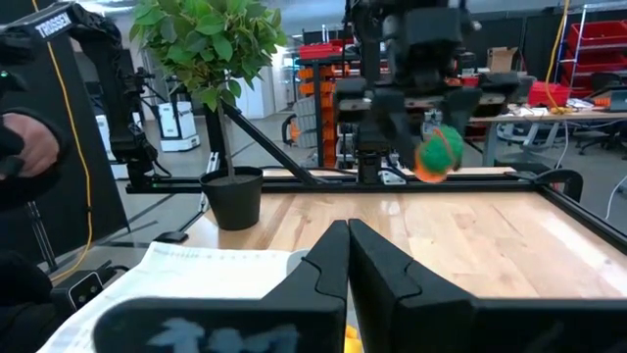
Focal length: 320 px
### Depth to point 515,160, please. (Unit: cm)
323.3 cm

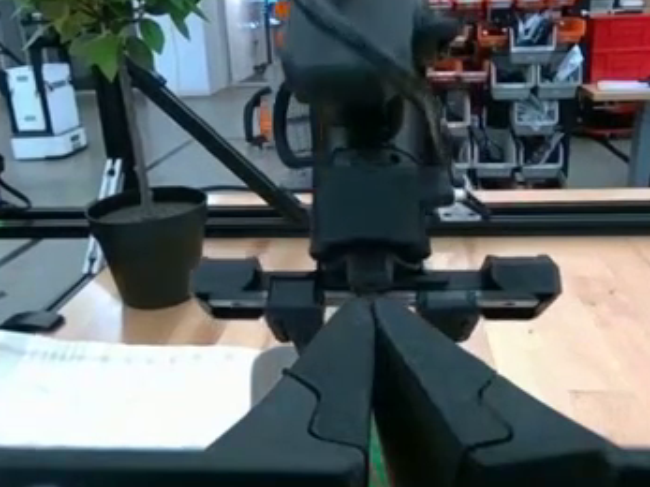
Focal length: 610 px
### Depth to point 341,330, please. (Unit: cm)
8.9 cm

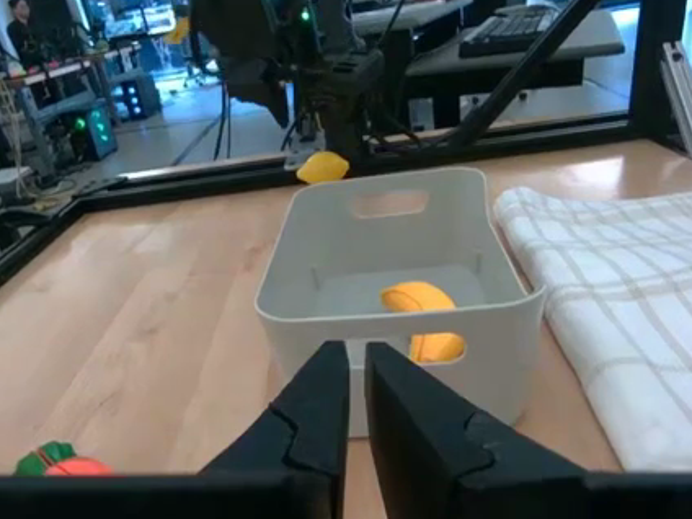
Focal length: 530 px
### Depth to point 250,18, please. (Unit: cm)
43.6 cm

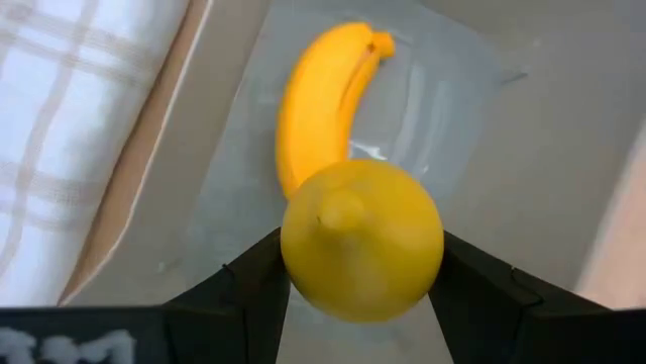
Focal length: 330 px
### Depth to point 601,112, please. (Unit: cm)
17.7 cm

